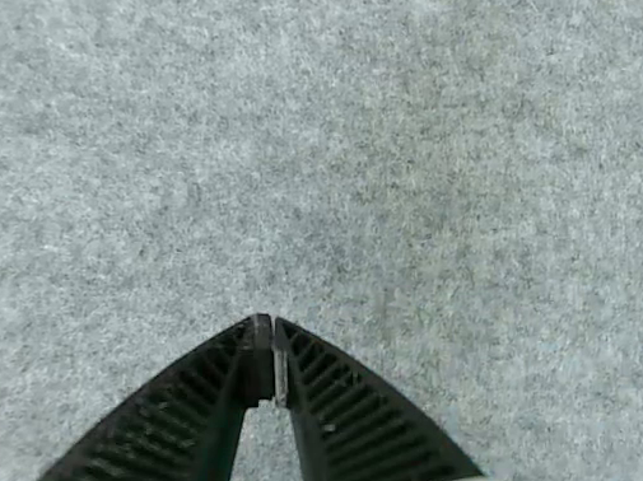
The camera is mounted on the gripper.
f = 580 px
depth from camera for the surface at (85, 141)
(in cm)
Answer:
19.3 centimetres
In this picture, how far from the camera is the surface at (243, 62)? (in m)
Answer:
0.210 metres
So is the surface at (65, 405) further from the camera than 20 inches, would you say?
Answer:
no
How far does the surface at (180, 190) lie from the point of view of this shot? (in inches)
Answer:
7.8 inches
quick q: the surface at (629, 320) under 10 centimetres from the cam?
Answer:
no
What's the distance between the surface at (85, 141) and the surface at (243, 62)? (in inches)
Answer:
2.5 inches
